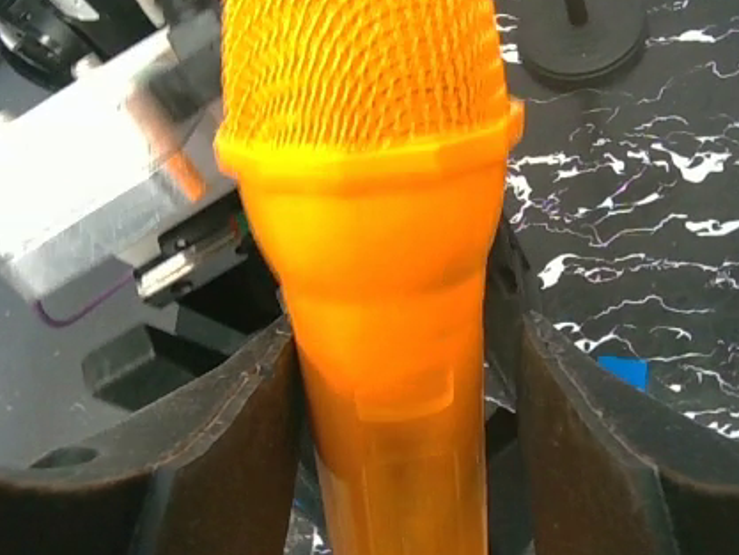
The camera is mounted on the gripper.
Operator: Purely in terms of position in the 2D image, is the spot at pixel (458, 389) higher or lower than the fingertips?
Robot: Lower.
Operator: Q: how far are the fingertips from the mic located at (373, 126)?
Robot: Approximately 63 mm.
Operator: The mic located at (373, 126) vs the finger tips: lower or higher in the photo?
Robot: Higher.
